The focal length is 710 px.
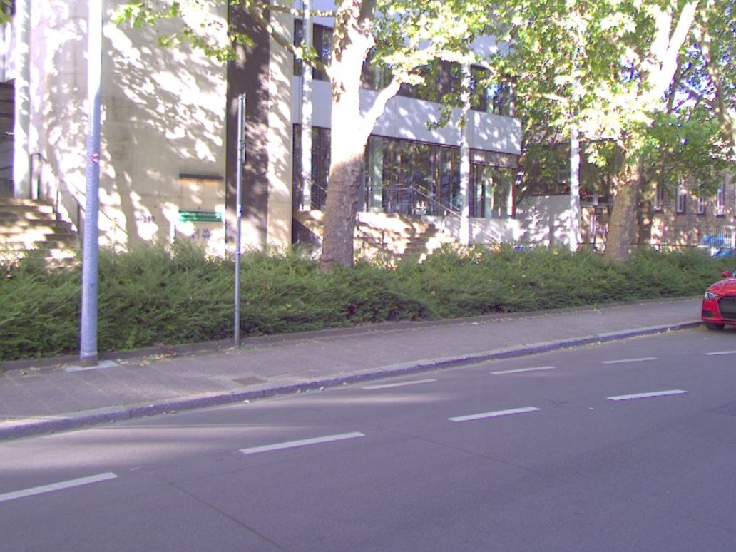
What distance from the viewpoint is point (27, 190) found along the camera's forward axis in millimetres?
15887

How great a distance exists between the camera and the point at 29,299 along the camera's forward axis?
26.6 ft

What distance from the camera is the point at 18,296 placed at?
26.9 ft

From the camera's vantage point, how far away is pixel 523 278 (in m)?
14.6

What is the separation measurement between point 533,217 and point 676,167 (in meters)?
9.61

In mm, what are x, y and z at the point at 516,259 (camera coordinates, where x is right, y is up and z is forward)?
(3218, 356, 15614)

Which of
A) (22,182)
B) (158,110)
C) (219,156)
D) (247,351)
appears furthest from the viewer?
(219,156)

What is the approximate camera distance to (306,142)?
21.2 meters

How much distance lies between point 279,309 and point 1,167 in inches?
597

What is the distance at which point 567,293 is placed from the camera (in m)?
14.8

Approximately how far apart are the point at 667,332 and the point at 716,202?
162 feet

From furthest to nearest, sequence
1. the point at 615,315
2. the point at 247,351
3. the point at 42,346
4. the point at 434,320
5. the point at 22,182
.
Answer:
the point at 22,182 > the point at 615,315 > the point at 434,320 > the point at 247,351 > the point at 42,346

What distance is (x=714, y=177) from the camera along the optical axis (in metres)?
46.2

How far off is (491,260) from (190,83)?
8599 millimetres

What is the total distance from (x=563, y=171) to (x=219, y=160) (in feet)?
86.2

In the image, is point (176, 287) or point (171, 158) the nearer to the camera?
point (176, 287)

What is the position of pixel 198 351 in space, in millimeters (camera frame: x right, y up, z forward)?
(-2134, -917, 8874)

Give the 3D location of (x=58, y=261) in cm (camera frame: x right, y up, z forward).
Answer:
(-408, 19, 913)

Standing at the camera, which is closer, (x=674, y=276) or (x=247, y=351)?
(x=247, y=351)

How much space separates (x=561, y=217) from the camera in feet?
143

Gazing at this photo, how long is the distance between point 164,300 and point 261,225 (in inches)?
395

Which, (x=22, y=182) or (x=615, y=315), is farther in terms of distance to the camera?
(x=22, y=182)

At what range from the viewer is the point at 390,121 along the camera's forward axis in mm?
28777
